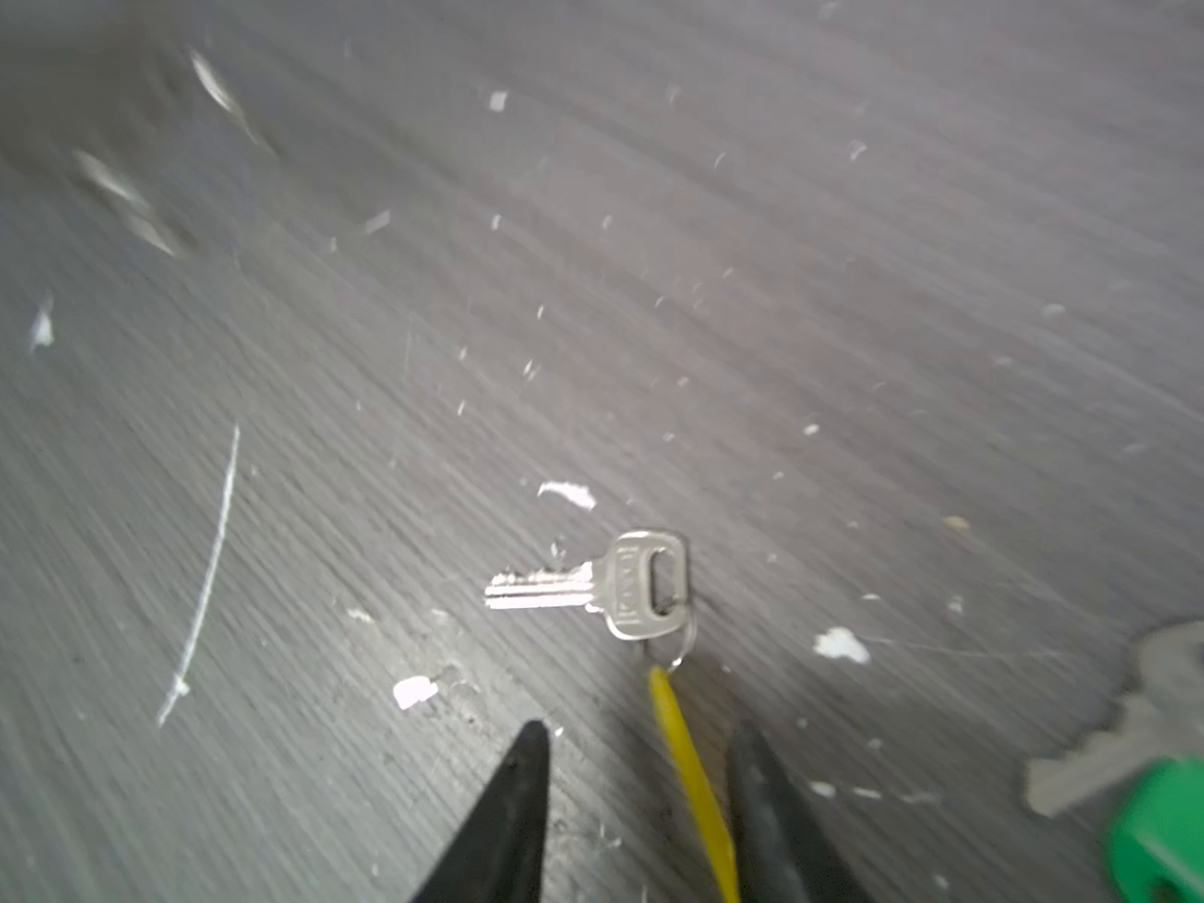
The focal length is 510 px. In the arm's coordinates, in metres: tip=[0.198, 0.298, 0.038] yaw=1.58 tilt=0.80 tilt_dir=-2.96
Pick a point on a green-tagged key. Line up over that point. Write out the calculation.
Green-tagged key: pixel (1172, 751)
Going straight down, the gripper lands at: (655, 722)
Offset right in the image: about 0.107 m
Offset up in the image: about -0.004 m
Image right, in the arm's axes = (cos(yaw), sin(yaw)) = (cos(1.58), sin(1.58)) = (-0.009, 1.000)
Image up, in the arm's axes = (-sin(yaw), cos(yaw)) = (-1.000, -0.009)
Move = offset right * image right + offset up * image up = 0.107 * (-0.009, 1.000) + (-0.004) * (-1.000, -0.009) = (0.003, 0.107) m
Target = tip + move = (0.198, 0.298) + (0.003, 0.107) = (0.201, 0.405) m
Distance to move = sqrt(0.003^2 + 0.107^2) = 0.107 m
Already lined up (within 0.02 m)? 0.107 >= 0.02, so no
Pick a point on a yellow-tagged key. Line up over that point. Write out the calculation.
Yellow-tagged key: pixel (624, 585)
Going straight down, the gripper lands at: (655, 722)
Offset right in the image: about -0.008 m
Offset up in the image: about 0.029 m
Image right, in the arm's axes = (cos(yaw), sin(yaw)) = (cos(1.58), sin(1.58)) = (-0.009, 1.000)
Image up, in the arm's axes = (-sin(yaw), cos(yaw)) = (-1.000, -0.009)
Move = offset right * image right + offset up * image up = -0.008 * (-0.009, 1.000) + 0.029 * (-1.000, -0.009) = (-0.029, -0.008) m
Target = tip + move = (0.198, 0.298) + (-0.029, -0.008) = (0.169, 0.290) m
Distance to move = sqrt((-0.029)^2 + (-0.008)^2) = 0.030 m
Already lined up (within 0.02 m)? 0.030 >= 0.02, so no
